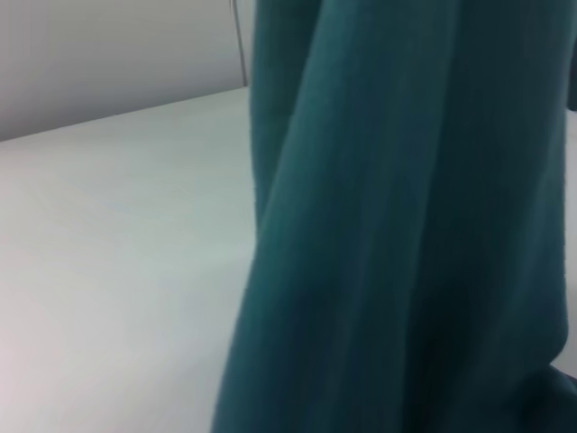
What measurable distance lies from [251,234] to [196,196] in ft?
0.27

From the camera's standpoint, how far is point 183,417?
25.8 cm

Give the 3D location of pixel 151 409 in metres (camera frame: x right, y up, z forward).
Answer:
(-0.068, -0.091, 0.264)

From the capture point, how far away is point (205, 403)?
264 mm

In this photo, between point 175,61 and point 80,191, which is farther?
point 175,61

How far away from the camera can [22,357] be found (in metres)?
0.30

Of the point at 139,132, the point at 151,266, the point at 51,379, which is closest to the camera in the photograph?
the point at 51,379

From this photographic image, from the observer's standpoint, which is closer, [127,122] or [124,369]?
[124,369]

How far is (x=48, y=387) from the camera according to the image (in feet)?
0.92

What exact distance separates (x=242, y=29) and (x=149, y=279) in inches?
16.09

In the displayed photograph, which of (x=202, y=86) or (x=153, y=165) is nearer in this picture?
(x=153, y=165)

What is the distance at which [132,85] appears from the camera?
640 mm

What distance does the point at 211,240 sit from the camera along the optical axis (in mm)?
385

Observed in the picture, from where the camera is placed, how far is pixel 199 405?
0.26 metres

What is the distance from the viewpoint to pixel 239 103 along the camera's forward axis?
2.050ft

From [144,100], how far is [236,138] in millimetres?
177

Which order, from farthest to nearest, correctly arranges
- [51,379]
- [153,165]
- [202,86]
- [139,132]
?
[202,86]
[139,132]
[153,165]
[51,379]

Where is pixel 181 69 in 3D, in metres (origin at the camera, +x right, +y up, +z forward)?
(-0.133, 0.177, 0.654)

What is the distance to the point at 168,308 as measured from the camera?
1.070ft

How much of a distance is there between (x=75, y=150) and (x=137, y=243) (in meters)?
0.21

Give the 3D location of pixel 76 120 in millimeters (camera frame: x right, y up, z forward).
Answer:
(-249, 112, 632)

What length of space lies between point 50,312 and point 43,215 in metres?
0.13

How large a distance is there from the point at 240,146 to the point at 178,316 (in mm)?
238
